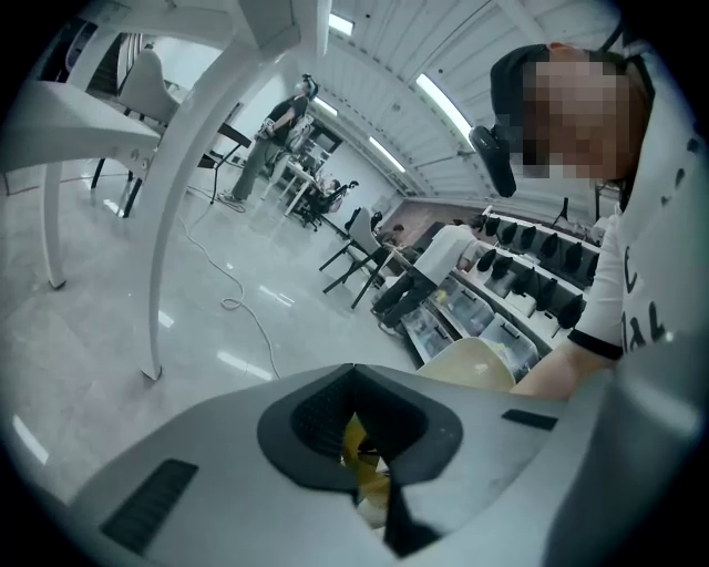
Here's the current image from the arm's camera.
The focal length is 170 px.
- camera-to-spot at [326, 188] distance (m): 3.91
- the spot at [227, 247] depth estimate (m): 0.98
- farther item, the spot at [388, 133] vs the spot at [337, 168]: spot at [337, 168]
